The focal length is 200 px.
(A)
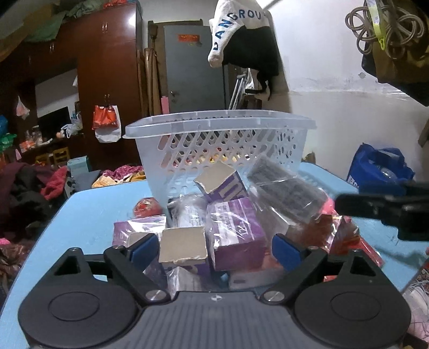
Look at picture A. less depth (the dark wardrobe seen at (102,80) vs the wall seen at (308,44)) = the wall
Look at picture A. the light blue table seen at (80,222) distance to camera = 268 millimetres
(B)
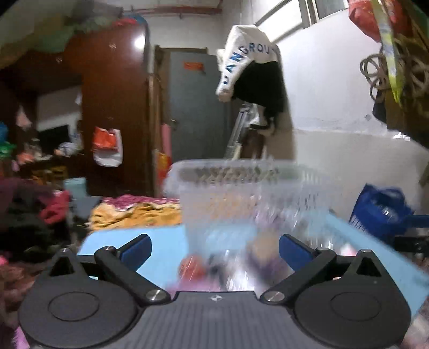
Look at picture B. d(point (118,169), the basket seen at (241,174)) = 2153 millimetres
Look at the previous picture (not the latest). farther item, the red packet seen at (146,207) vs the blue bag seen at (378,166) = the blue bag
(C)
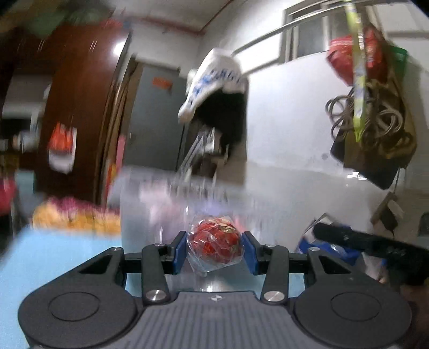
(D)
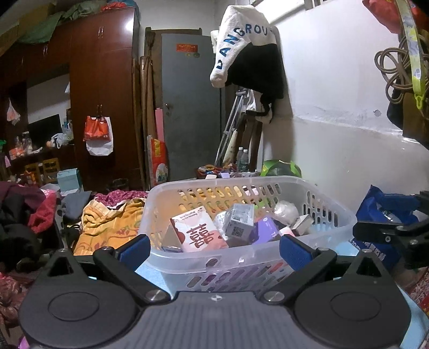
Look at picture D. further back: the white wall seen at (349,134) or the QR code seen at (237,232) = the white wall
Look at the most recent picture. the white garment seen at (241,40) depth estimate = 883 millimetres
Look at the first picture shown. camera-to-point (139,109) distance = 2089 millimetres
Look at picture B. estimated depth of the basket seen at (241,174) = 434 millimetres
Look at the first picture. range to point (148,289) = 62 millimetres
